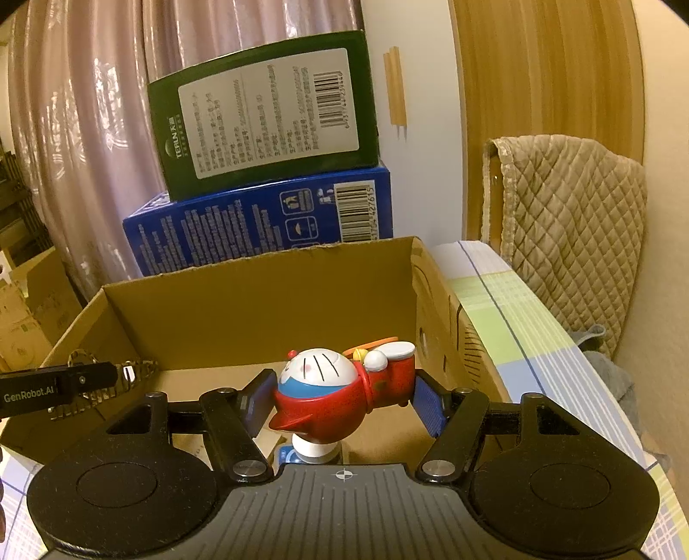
Looking at this photo, would you say the spot at pixel (92, 272) is nearer to the camera than the spot at pixel (250, 399)? No
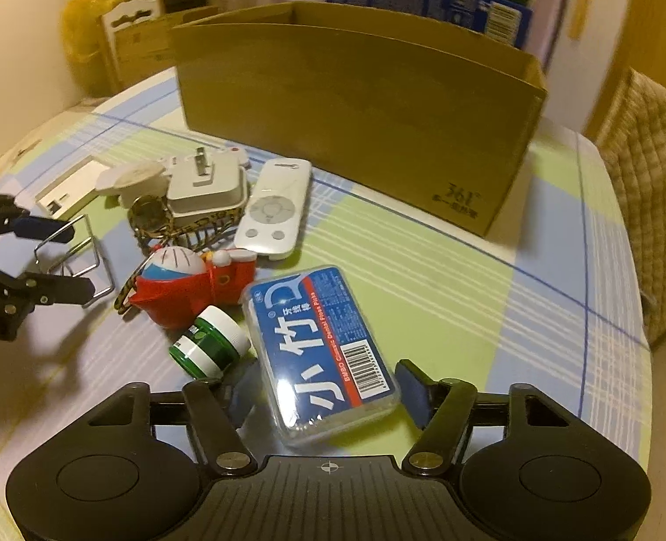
Looking at this photo, would you say the spot at pixel (253, 60) is nearer to the camera than the spot at pixel (98, 394)? No
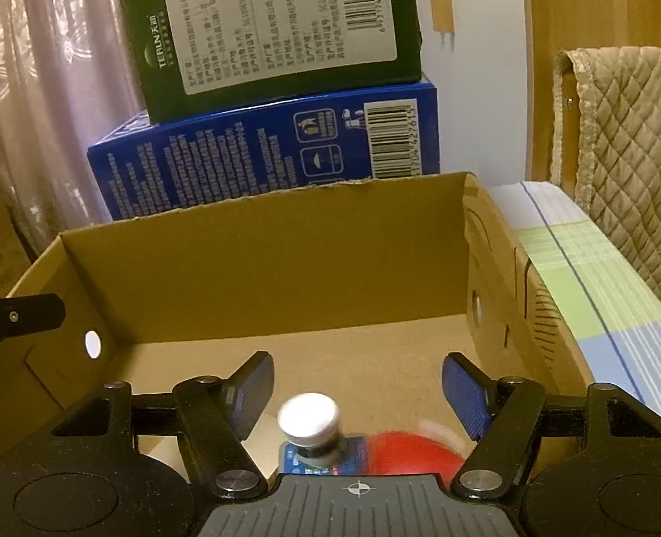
Looking at this photo, would you say the spot at pixel (268, 128) is nearer to the camera than the spot at pixel (608, 260)? Yes
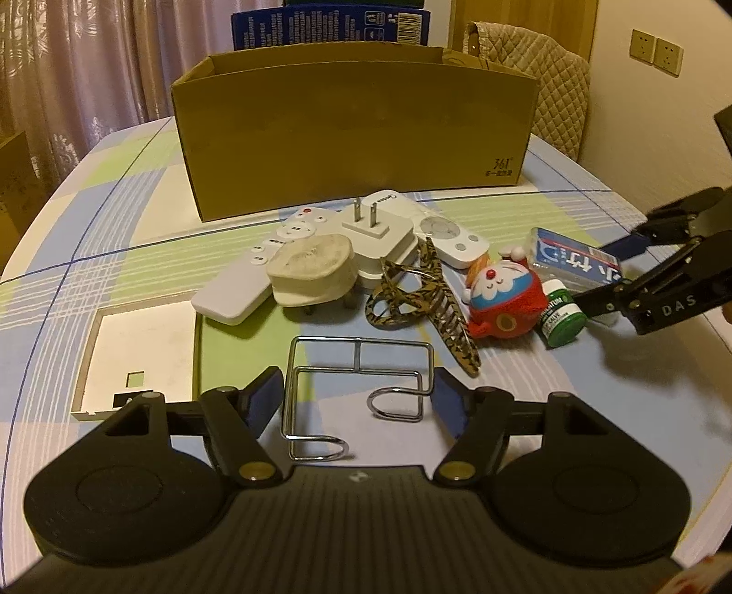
Looking at this photo, would you say the spot at pixel (174, 92) is nearer to the camera than the spot at pixel (485, 34)? Yes
